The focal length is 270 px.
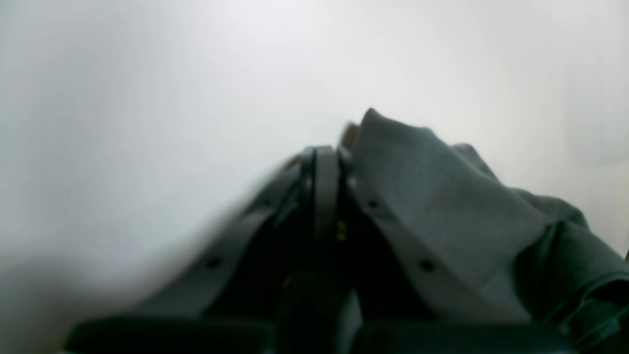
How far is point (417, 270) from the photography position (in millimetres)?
64

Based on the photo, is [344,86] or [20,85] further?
[344,86]

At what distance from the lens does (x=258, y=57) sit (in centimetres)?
9.9

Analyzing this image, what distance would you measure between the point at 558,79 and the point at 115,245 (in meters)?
0.265

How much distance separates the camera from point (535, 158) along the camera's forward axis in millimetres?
186

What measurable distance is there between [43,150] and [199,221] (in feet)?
0.166

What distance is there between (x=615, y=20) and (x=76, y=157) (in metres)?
0.339

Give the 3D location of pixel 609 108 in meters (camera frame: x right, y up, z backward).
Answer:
(0.238, 0.059, -0.215)

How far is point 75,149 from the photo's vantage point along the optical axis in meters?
0.083

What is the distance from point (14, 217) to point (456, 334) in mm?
121

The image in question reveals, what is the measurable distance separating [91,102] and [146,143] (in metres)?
0.019

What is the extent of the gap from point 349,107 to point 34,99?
106 millimetres

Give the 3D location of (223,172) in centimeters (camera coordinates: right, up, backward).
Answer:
(-3.7, 0.3, -10.2)

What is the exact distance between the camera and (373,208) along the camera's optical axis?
0.286 feet

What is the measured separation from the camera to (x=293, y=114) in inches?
4.28

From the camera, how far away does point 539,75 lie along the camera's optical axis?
0.169 metres

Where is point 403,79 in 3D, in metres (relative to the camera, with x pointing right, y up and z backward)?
(0.040, 0.048, -0.128)

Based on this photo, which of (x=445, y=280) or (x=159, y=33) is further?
(x=159, y=33)

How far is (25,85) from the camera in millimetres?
75

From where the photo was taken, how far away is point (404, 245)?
0.236 feet
